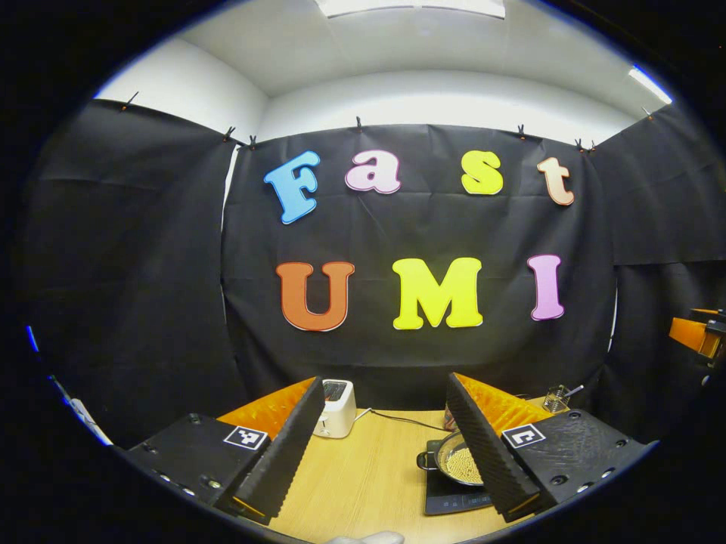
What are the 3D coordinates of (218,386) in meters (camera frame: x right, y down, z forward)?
(-0.560, 0.477, 0.697)

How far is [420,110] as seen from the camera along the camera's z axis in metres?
0.75

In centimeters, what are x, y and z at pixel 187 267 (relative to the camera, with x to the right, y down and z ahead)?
(-58.0, -2.1, 64.5)

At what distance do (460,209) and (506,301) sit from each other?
36.5 cm

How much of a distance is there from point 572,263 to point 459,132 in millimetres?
669

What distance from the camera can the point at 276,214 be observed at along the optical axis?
775 mm

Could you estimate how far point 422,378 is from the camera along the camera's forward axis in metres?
0.71

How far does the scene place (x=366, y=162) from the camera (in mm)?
734

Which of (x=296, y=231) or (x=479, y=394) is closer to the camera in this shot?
(x=479, y=394)

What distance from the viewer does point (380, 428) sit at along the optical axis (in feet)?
1.92

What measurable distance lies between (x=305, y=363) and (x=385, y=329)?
12.29 inches

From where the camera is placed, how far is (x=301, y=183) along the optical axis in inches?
29.91

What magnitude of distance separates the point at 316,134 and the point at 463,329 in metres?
0.93

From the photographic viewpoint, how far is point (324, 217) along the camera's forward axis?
75.2 centimetres

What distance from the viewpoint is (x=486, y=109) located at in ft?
2.30

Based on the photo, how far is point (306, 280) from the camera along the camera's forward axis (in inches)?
30.06

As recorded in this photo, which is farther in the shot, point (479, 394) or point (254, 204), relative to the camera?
point (254, 204)

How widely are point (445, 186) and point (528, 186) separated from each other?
1.017ft

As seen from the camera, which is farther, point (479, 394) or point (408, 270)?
point (408, 270)

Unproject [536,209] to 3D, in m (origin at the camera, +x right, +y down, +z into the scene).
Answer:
(0.575, -0.246, 0.636)

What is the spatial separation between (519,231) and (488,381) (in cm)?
59.1
